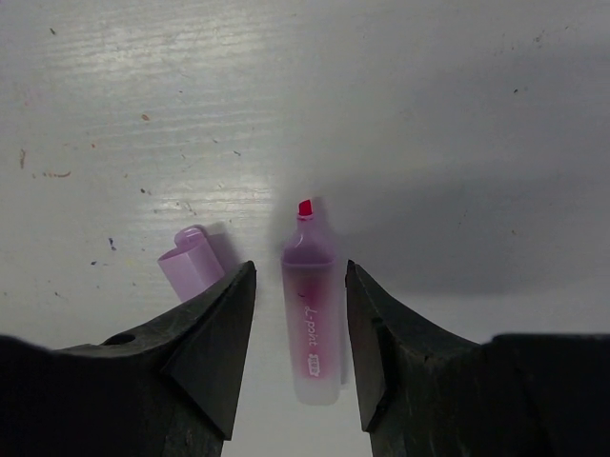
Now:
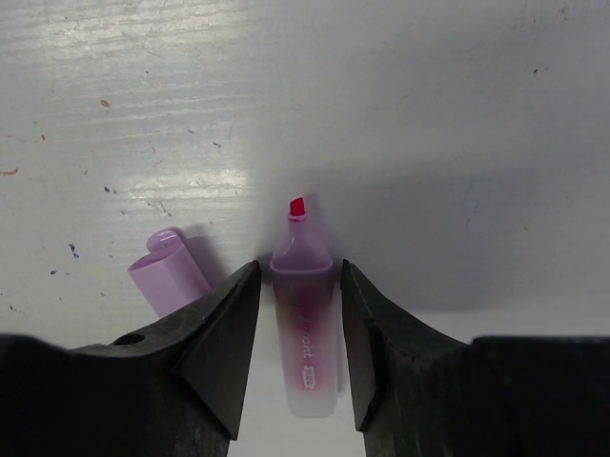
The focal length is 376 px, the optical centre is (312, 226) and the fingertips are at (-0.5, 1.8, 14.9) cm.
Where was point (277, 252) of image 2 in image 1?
[287, 248]
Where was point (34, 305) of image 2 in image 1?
[76, 292]
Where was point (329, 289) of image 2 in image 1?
[333, 282]
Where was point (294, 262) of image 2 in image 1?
[301, 257]
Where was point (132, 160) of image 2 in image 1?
[165, 166]
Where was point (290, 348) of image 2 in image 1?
[296, 337]
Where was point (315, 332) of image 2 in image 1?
[320, 322]
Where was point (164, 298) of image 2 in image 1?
[187, 287]
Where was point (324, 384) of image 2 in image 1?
[328, 371]
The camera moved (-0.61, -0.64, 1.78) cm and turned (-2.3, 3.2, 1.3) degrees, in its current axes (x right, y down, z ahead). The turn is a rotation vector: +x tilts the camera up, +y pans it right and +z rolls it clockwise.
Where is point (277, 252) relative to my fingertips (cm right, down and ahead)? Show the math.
Match in image 1: (287, 248)
Lens distortion: small
Corrected for the turn = (287, 248) rotated by (2.3, -3.2, -1.3) degrees = (266, 234)
Disparity in y = 234 − 252 = -18 px
Pixels from centre = 234 − 226 = 8 px
Depth = (focal length × move down − pixels from centre × move ahead) ÷ disparity = (376 × (-0.64) − 8 × 1.78) ÷ (-18) = (-240.64 − 14.24) ÷ (-18) = -254.88 ÷ (-18) = 14.2 cm
Right of the camera = (x − centre x) × depth ÷ focal length = (277 − 312) × 14.2 ÷ 376 = -1.3 cm
Down from the camera = (y − centre y) × depth ÷ focal length = (252 − 226) × 14.2 ÷ 376 = 1.0 cm
Offset = (right, down, depth) − fingertips = (-1.3, 1.0, 14.2) − (-0.5, 1.8, 14.9) = (-0.8, -0.8, -0.7) cm
Between the fingers? maybe
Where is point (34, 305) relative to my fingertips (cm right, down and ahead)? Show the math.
Match in image 1: (76, 292)
Lens distortion: small
Corrected for the turn = (76, 292) rotated by (2.3, -3.2, -1.3) degrees = (49, 284)
Disparity in y = 284 − 305 = -21 px
Pixels from centre = 284 − 226 = 58 px
Depth = (focal length × move down − pixels from centre × move ahead) ÷ disparity = (376 × (-0.64) − 58 × 1.78) ÷ (-21) = (-240.64 − 103.24) ÷ (-21) = -343.88 ÷ (-21) = 16.4 cm
Right of the camera ≈ -12.3 cm
Down from the camera ≈ 3.5 cm
Offset = (right, down, depth) − fingertips = (-12.3, 3.5, 16.4) − (-0.5, 1.8, 14.9) = (-11.8, 1.7, 1.5) cm
Between the fingers? no
